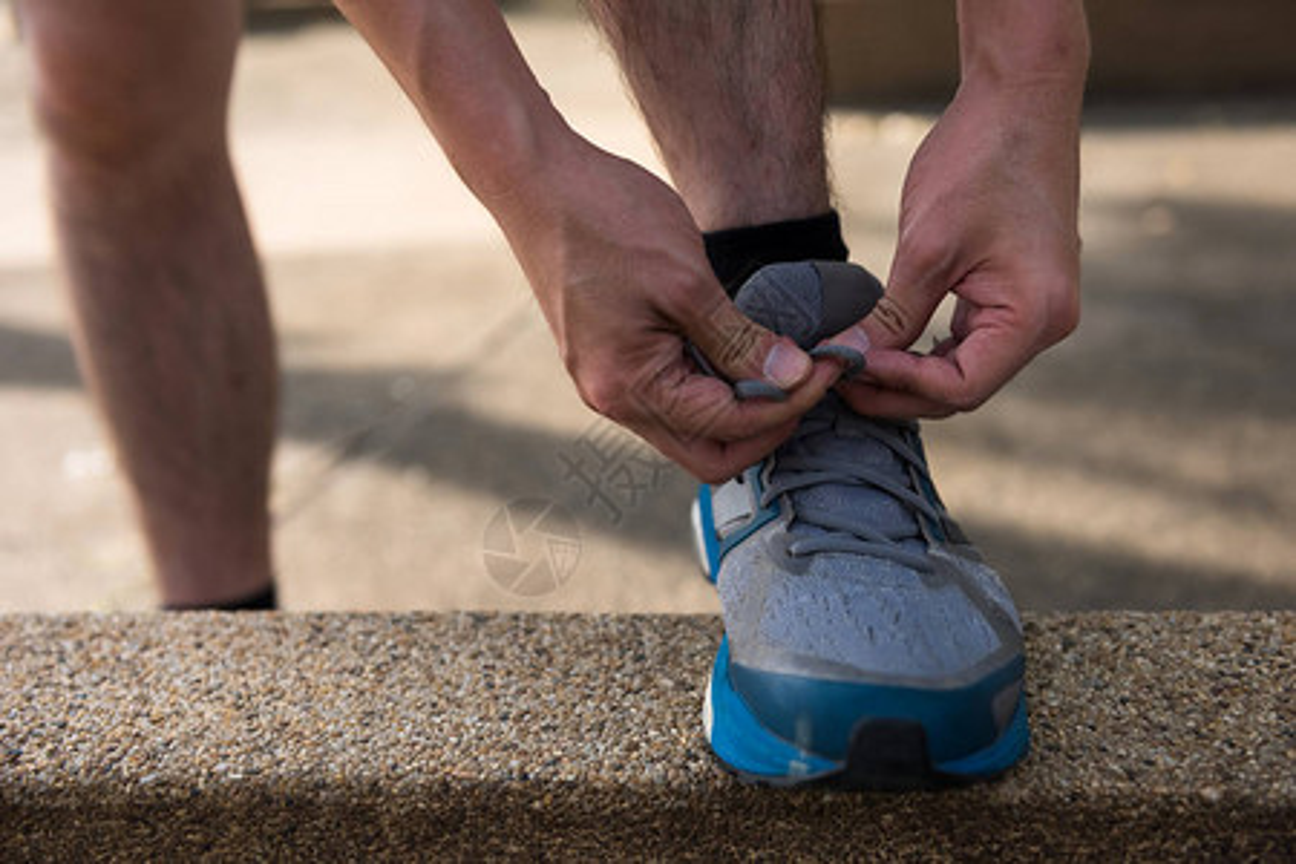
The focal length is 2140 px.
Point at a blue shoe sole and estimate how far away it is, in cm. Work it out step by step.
Position in the image: (865, 753)
Edge pixels: (707, 732), (1018, 761)
Size in pixels = √((1018 − 707)² + (761 − 732)²) = 312 px
Real size ≈ 10.8 cm
Depth = focal length × real size ÷ size in pixels = 2140 × 10.8 ÷ 312 = 74.1 cm
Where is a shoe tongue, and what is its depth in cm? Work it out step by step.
Position in the image: (845, 442)
Edge pixels: (796, 263), (868, 525)
Size in pixels = √((868 − 796)² + (525 − 263)²) = 272 px
Real size ≈ 10.3 cm
Depth = focal length × real size ÷ size in pixels = 2140 × 10.3 ÷ 272 = 81.0 cm
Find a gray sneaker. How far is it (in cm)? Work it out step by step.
Position in the image: (851, 591)
Edge pixels: (781, 269), (897, 787)
Size in pixels = √((897 − 781)² + (787 − 269)²) = 531 px
Real size ≈ 19.0 cm
Depth = focal length × real size ÷ size in pixels = 2140 × 19.0 ÷ 531 = 76.6 cm
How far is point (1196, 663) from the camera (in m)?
0.841
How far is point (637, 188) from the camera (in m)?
0.760
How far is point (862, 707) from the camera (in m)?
0.728
